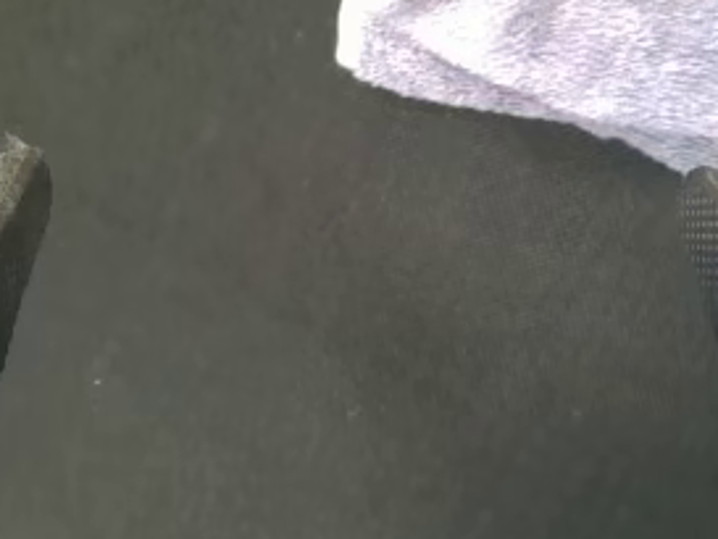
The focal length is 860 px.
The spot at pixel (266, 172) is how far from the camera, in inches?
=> 10.2 in or so.
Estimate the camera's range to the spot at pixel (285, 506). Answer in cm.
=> Depth: 28.9 cm.
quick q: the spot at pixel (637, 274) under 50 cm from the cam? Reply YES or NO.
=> YES
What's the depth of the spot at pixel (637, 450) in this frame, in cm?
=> I'd say 27.1 cm.
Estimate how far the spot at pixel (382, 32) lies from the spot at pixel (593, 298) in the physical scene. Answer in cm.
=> Roughly 10.2 cm in a straight line.
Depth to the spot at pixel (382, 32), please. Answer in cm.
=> That's 22.1 cm.
